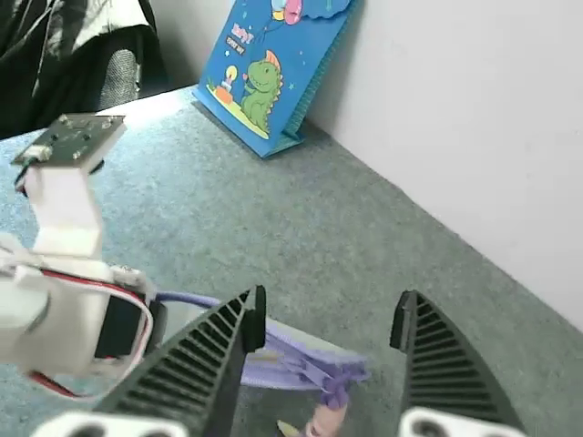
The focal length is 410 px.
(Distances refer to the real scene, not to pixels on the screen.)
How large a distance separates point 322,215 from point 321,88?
0.216 metres

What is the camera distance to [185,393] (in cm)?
8.4

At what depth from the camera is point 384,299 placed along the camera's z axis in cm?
47.3

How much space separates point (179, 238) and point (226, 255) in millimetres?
61

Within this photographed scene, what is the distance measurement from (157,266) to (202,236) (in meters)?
0.064

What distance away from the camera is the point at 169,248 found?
1.579 ft

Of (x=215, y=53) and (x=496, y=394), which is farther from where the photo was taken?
(x=215, y=53)

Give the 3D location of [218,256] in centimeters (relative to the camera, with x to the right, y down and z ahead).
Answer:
(-9.8, 4.3, 48.2)

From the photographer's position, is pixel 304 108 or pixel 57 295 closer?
pixel 57 295

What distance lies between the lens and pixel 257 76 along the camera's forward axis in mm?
595

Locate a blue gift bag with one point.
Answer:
[273, 65]

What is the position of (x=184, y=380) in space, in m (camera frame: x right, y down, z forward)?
(-0.025, 0.034, 0.087)

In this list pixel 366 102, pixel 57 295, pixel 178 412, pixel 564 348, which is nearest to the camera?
pixel 178 412

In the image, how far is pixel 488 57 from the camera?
433 millimetres

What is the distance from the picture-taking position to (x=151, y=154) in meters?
0.579

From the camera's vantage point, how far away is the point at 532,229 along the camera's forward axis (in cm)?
47.6

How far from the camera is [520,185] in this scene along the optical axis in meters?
0.464

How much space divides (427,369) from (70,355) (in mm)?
154
